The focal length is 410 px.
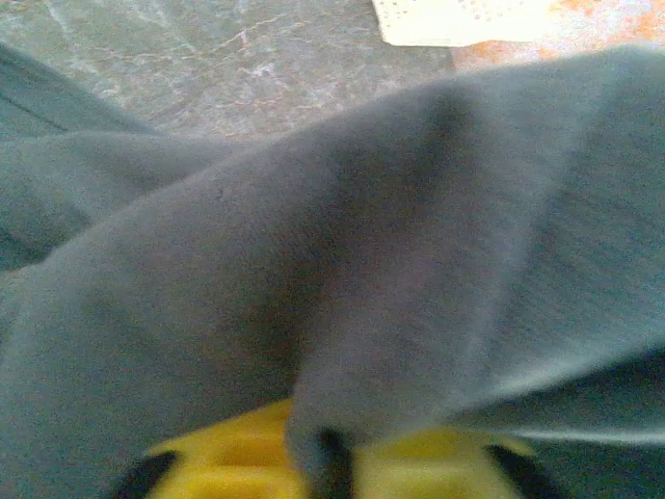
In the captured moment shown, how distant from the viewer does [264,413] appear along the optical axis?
7.7 cm

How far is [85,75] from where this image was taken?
251 mm

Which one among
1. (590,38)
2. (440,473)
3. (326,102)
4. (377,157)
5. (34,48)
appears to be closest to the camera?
(440,473)

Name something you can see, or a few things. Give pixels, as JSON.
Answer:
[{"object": "cloth", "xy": [364, 260]}]

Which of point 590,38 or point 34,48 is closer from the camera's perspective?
point 34,48

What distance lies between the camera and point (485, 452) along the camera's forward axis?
61mm

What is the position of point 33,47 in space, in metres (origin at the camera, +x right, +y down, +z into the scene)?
(-0.170, -0.118, 0.235)

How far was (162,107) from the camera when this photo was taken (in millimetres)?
282

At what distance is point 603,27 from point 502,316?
1.987ft

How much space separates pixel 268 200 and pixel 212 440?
0.154 feet

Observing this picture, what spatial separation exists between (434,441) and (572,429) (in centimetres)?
2.5

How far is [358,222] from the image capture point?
8.4 centimetres

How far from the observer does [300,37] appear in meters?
0.380

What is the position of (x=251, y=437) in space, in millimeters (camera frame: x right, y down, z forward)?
(-13, 32, 70)

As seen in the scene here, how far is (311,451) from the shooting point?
6.3 cm

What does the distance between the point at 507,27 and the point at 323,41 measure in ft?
0.980

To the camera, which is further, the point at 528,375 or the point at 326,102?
the point at 326,102

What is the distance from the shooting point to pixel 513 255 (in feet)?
0.220
